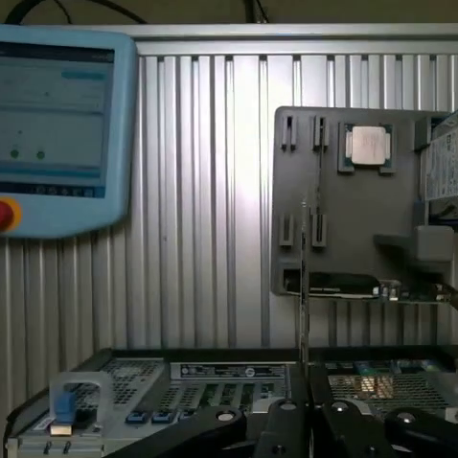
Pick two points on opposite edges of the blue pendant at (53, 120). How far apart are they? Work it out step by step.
Actual size ≈ 22.9 cm
Edges: (53, 27), (53, 238)
Apparent size = 238 − 27 = 211 px
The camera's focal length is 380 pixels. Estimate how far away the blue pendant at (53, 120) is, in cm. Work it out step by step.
Distance from the camera = focal length × actual size ÷ apparent size = 380 × 22.9 ÷ 211 = 41.2 cm
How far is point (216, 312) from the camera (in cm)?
44.2
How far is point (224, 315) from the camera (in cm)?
44.3
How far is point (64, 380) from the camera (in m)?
0.297
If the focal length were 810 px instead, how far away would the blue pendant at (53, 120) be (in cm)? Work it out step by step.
Distance from the camera = focal length × actual size ÷ apparent size = 810 × 22.9 ÷ 211 = 87.9 cm
